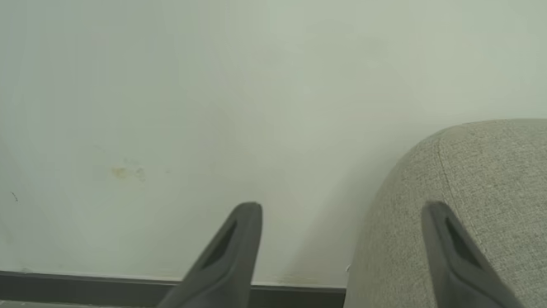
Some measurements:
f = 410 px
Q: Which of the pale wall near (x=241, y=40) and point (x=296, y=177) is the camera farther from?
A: point (x=296, y=177)
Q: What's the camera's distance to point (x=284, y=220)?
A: around 440mm
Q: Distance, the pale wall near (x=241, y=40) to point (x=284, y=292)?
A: around 308mm
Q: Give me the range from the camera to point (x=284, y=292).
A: around 500mm
